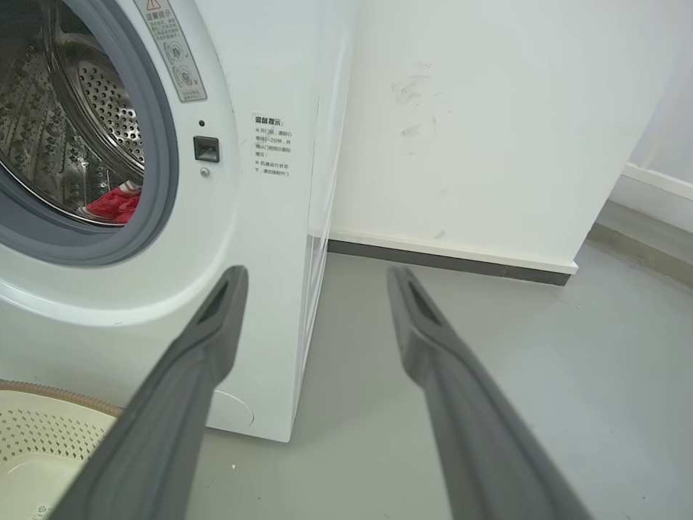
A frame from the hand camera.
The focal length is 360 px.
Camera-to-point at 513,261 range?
1025 mm
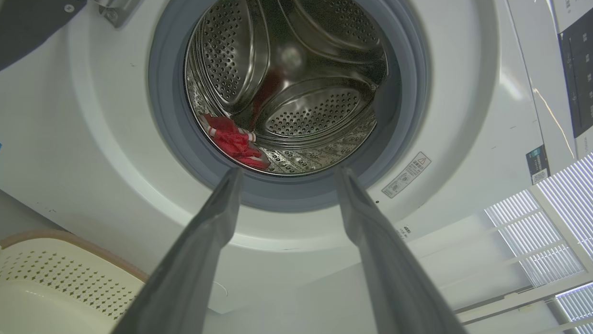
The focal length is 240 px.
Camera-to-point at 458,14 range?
232 mm
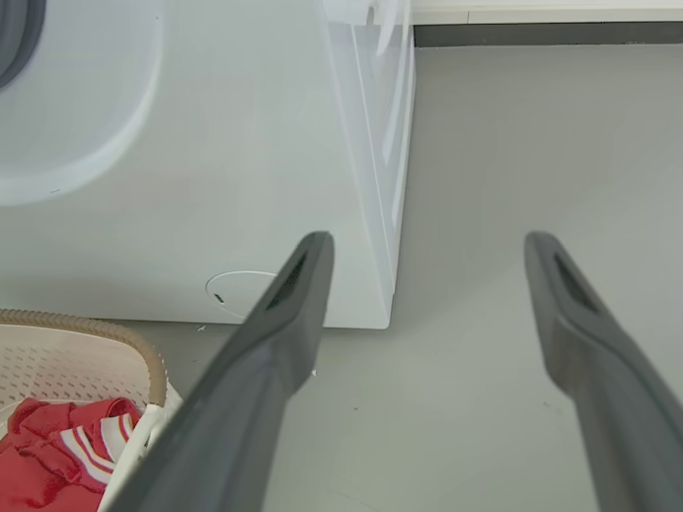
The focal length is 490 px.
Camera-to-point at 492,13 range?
799 mm
